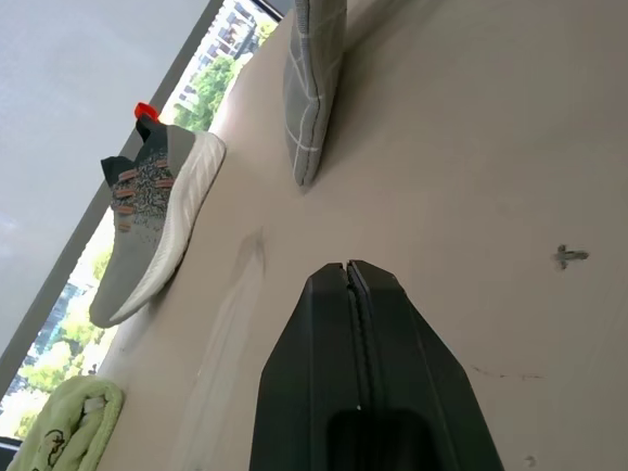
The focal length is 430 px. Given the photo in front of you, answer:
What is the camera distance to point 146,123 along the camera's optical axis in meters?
0.444

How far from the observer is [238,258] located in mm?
299

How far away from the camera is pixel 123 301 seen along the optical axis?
0.407 m

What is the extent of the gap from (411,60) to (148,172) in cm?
30.4

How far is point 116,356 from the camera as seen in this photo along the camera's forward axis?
1.664 ft

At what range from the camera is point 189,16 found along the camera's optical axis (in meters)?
0.934

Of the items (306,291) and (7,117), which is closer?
(306,291)

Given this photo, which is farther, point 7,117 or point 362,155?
point 7,117

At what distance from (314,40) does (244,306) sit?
0.500 feet

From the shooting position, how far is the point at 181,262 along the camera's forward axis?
434mm

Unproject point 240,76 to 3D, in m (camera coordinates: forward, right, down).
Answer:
(0.629, -0.109, -0.233)

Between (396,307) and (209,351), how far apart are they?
22.2 centimetres

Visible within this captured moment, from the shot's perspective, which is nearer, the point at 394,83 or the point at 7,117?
the point at 394,83

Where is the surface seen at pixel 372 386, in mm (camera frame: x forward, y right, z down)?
(61, 8, 22)

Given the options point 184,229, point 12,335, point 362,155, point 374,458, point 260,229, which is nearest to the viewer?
point 374,458

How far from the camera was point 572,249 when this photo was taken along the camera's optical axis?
0.333ft

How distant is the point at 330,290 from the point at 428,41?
0.176 metres

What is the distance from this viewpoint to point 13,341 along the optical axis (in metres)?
0.665

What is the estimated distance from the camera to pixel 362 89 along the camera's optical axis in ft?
0.808

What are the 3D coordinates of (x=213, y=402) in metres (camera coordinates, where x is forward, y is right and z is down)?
(0.237, -0.057, 0.094)

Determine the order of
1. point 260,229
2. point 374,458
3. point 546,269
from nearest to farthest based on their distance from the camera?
point 374,458 < point 546,269 < point 260,229

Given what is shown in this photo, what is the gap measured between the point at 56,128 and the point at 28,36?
16.4cm

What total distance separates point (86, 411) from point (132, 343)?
3.64 inches
